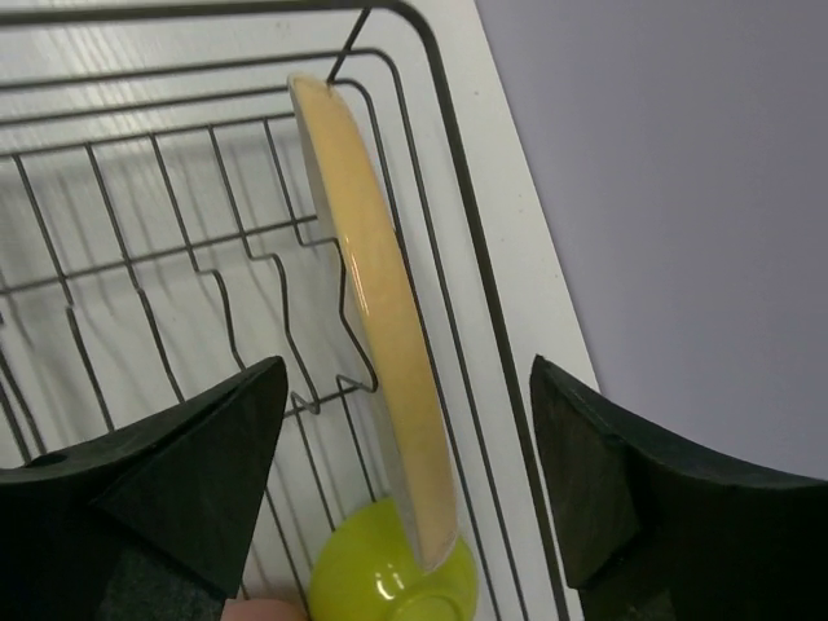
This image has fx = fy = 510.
what's the side-to-side gap from the fingers to the lime-green bowl near (369, 578)
Answer: left: 0.026 m
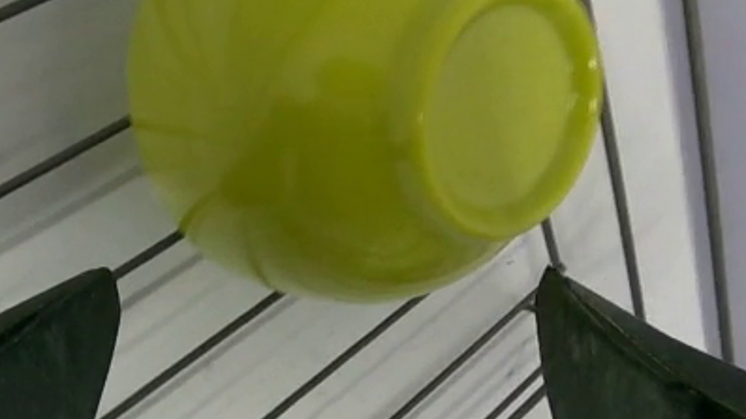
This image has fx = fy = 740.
what's the side-to-side gap from the fingers to the lime-green bowl near (365, 76)
Answer: right: 0.008 m
